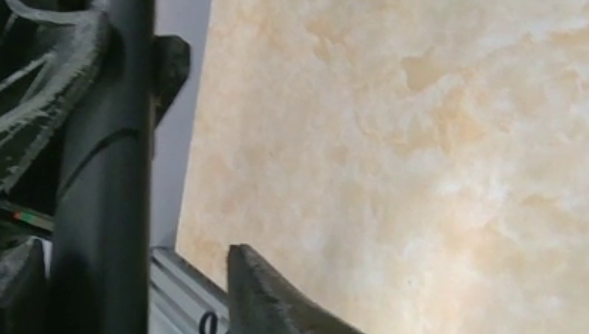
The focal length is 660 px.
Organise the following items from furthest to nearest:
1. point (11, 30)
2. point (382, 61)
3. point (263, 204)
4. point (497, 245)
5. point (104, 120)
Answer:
point (263, 204)
point (382, 61)
point (497, 245)
point (11, 30)
point (104, 120)

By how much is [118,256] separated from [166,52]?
6.3 cm

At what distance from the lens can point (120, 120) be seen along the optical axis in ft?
0.476

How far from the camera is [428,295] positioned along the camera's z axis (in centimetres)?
46.0

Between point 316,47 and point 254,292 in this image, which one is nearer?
point 254,292

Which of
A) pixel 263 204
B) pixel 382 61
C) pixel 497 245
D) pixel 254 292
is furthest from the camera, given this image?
pixel 263 204

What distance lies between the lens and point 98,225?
129mm

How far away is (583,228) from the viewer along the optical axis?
381 mm

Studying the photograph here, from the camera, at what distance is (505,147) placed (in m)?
0.422

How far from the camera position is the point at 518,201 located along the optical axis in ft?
1.353

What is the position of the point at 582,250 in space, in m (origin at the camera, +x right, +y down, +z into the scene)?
(0.148, 0.044, 0.381)

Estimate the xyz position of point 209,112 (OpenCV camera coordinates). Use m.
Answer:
(-0.095, -0.060, 0.722)

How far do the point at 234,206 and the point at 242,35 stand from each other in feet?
0.571

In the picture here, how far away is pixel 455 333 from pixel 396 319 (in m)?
0.050

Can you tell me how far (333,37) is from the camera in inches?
21.89

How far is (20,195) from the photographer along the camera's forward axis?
0.201m

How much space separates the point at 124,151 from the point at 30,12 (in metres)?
0.091

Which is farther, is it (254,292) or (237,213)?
(237,213)

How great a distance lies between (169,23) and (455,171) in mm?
435

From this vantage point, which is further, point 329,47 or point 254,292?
point 329,47

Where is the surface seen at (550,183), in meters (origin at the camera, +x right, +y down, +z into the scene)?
(0.138, 0.009, 0.398)

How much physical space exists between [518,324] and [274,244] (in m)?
0.249

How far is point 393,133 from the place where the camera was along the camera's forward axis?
0.496 m
